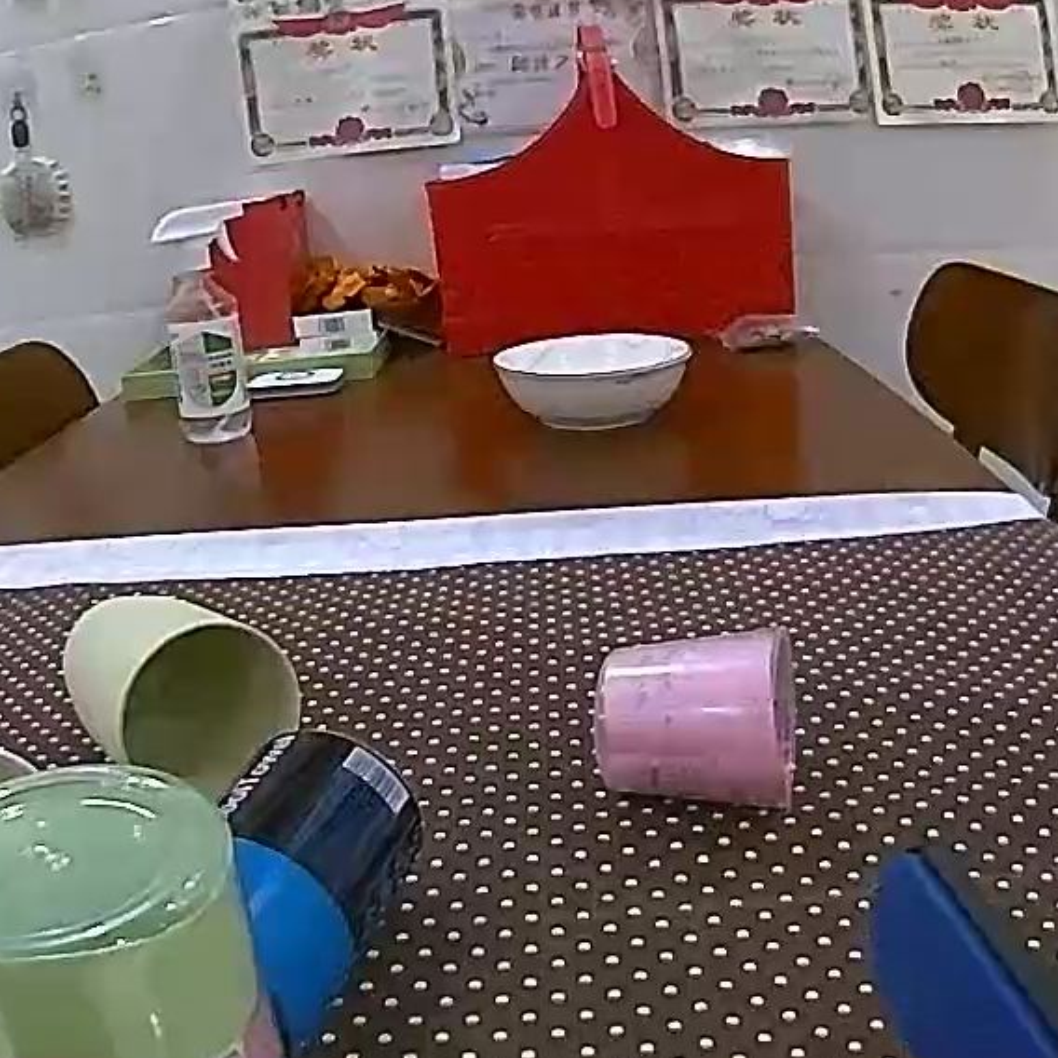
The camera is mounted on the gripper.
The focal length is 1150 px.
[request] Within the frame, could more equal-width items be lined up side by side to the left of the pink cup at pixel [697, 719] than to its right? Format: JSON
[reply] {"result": "yes"}
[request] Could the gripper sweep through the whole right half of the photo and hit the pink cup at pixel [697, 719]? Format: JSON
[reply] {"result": "yes"}
